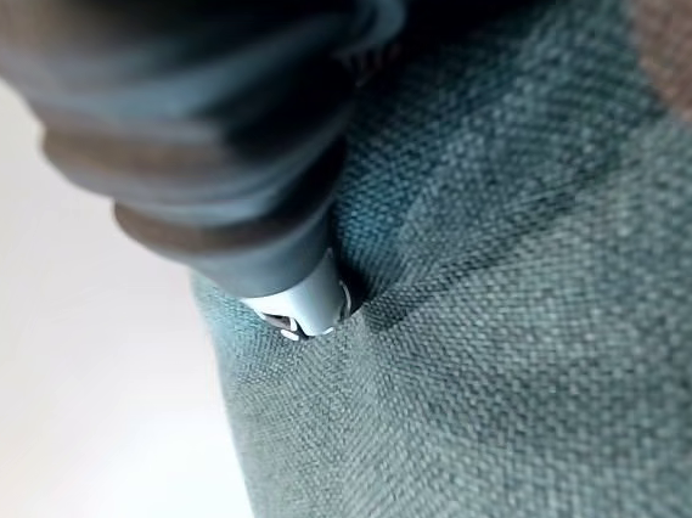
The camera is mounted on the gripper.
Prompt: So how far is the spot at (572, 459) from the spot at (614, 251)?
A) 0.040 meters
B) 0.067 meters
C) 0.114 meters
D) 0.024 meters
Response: A) 0.040 meters

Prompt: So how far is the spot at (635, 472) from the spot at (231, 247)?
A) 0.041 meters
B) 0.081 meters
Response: B) 0.081 meters

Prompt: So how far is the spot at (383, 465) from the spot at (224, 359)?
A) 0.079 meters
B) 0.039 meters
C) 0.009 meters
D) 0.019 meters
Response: A) 0.079 meters

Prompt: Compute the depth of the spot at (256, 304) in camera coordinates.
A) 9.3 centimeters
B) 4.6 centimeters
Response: A) 9.3 centimeters

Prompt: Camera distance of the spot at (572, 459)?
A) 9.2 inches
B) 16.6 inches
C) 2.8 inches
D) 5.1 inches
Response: C) 2.8 inches

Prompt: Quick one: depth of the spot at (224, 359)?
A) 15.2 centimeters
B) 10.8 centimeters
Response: A) 15.2 centimeters

